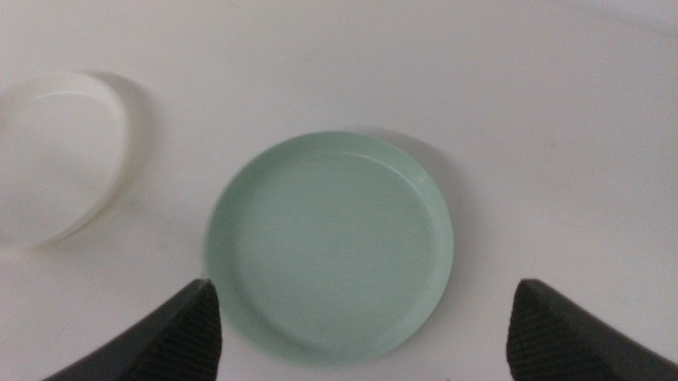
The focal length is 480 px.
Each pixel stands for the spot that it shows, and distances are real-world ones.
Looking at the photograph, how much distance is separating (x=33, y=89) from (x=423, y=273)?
17.04 inches

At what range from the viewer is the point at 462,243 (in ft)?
1.18

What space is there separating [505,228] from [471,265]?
3.9 centimetres

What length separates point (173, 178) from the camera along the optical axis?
1.408ft

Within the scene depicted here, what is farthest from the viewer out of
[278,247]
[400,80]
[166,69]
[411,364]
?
[166,69]

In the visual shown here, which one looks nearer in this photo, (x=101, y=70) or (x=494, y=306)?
(x=494, y=306)

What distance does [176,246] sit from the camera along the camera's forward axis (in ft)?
1.32

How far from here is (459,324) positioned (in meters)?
0.34

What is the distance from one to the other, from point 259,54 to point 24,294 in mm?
297

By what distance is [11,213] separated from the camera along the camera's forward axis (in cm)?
44.4

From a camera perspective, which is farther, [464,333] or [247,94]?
[247,94]

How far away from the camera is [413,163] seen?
1.246ft

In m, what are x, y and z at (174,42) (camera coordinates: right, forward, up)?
(-0.170, 0.497, 0.151)

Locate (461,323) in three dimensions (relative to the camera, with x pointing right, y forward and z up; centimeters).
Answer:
(8.6, 33.8, -9.4)

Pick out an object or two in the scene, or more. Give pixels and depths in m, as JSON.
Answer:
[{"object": "white bowl", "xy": [53, 153], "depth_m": 0.464}, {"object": "green bowl", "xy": [331, 254], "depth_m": 0.371}]

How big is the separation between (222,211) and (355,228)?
0.11 metres

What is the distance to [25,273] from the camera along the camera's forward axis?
1.362 ft

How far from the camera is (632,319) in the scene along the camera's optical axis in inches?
12.73
